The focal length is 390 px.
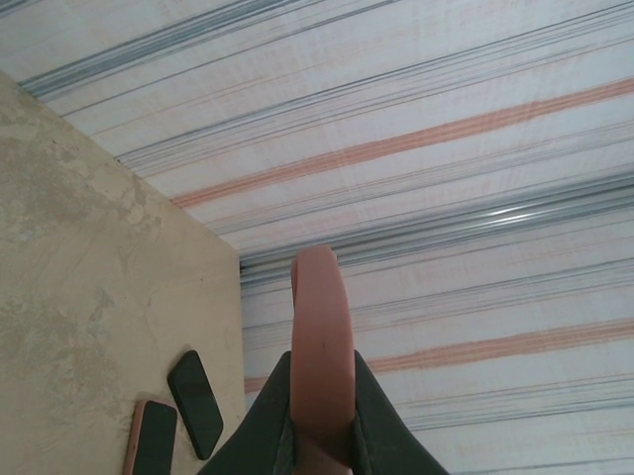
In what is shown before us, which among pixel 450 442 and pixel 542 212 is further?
pixel 542 212

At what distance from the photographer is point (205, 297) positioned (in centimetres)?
67.5

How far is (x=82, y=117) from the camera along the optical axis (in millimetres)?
448

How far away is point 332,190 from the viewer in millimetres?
666

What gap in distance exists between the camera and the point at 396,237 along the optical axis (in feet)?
2.705

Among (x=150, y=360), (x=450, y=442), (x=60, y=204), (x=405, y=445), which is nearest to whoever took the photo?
(x=405, y=445)

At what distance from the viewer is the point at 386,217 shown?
778 millimetres

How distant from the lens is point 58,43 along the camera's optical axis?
14.29 inches

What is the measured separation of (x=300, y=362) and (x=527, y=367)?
0.761 m

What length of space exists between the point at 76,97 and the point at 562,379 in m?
0.844

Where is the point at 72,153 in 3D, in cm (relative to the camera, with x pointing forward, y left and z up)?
(44.7, 28.1, 9.5)

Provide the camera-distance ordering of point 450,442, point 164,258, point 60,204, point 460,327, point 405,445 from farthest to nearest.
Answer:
point 460,327, point 450,442, point 164,258, point 60,204, point 405,445

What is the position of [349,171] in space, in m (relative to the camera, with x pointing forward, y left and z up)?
(0.621, -0.058, 0.102)

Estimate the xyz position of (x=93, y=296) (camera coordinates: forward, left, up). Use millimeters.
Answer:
(433, 248, -69)

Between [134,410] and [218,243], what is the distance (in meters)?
0.366

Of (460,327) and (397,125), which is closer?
(397,125)

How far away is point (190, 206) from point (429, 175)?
41.0 cm

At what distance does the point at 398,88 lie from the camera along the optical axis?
1.542 feet

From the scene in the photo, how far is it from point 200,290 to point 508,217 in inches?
24.29

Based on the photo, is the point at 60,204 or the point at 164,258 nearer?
the point at 60,204

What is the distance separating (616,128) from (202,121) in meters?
0.616

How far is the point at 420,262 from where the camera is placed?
31.92 inches

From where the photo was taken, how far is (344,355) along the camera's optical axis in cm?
7.4
